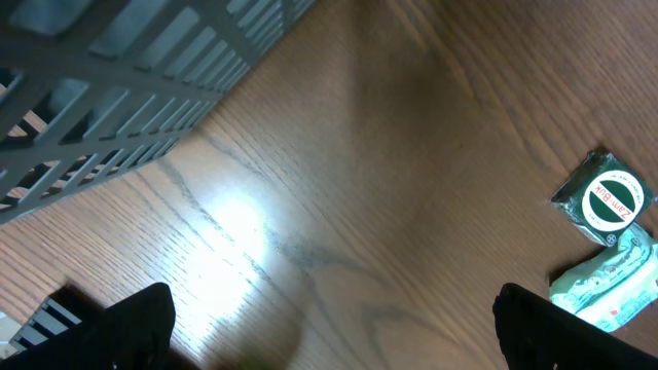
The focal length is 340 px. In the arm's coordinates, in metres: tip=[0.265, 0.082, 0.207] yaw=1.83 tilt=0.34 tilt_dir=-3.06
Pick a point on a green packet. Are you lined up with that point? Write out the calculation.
Green packet: pixel (604, 291)
Going straight down, the gripper lands at: (315, 194)
Error right in the image ≈ 0.265 m
Error up in the image ≈ -0.084 m
Image right, in the arm's axes = (cos(yaw), sin(yaw)) = (cos(1.83), sin(1.83)) = (-0.256, 0.967)
Image up, in the arm's axes = (-sin(yaw), cos(yaw)) = (-0.967, -0.256)
Move = error right · image right + error up · image up = 0.265 · (-0.256, 0.967) + (-0.084) · (-0.967, -0.256) = (0.013, 0.278) m
Goal = tip + move = (0.265, 0.082) + (0.013, 0.278) = (0.278, 0.360) m
Length of the move = √(0.013² + 0.278²) = 0.278 m
Lined up (within 0.02 m)? 0.278 ≥ 0.02, so no
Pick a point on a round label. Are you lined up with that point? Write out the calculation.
Round label: pixel (613, 198)
Going straight down, the gripper lands at: (315, 194)
Error right in the image ≈ 0.268 m
Error up in the image ≈ 0.001 m
Image right, in the arm's axes = (cos(yaw), sin(yaw)) = (cos(1.83), sin(1.83)) = (-0.256, 0.967)
Image up, in the arm's axes = (-sin(yaw), cos(yaw)) = (-0.967, -0.256)
Move = error right · image right + error up · image up = 0.268 · (-0.256, 0.967) + 0.001 · (-0.967, -0.256) = (-0.070, 0.259) m
Goal = tip + move = (0.265, 0.082) + (-0.070, 0.259) = (0.195, 0.341) m
Length of the move = √((-0.070)² + 0.259²) = 0.268 m
Lined up (within 0.02 m)? 0.268 ≥ 0.02, so no
